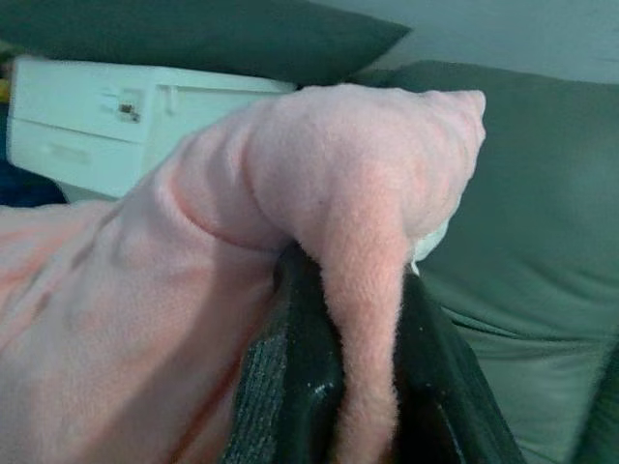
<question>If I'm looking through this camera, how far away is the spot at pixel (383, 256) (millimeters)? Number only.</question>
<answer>63</answer>
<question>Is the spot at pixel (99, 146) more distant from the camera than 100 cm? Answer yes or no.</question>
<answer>no</answer>
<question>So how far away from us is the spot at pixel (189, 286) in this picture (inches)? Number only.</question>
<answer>3.8</answer>
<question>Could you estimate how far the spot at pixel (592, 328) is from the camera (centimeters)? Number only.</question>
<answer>53.7</answer>
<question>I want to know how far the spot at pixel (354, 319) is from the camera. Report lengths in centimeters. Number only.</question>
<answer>6.1</answer>
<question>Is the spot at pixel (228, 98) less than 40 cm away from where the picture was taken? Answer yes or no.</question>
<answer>no</answer>
